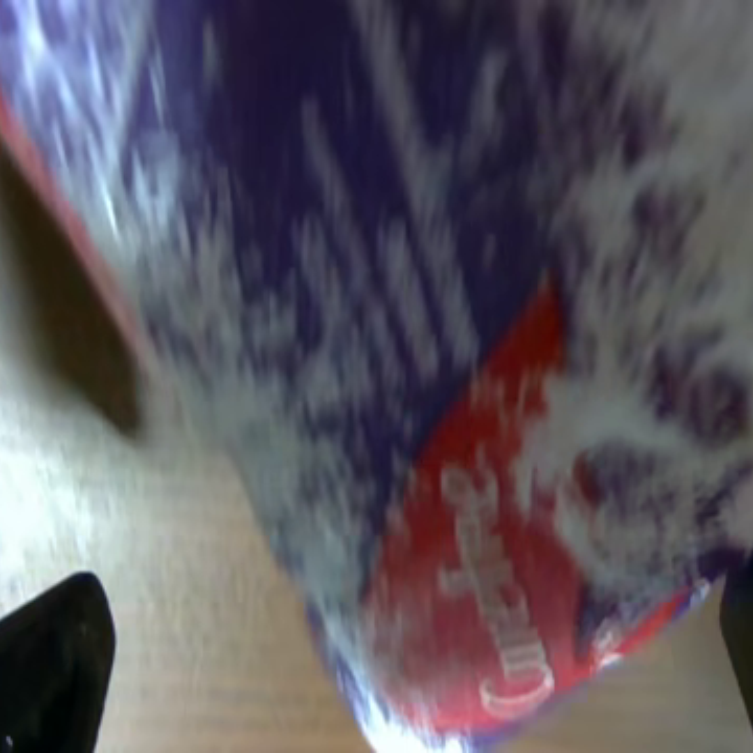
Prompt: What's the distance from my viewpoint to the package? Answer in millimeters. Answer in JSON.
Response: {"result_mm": 82}

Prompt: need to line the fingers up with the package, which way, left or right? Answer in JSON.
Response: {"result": "right"}

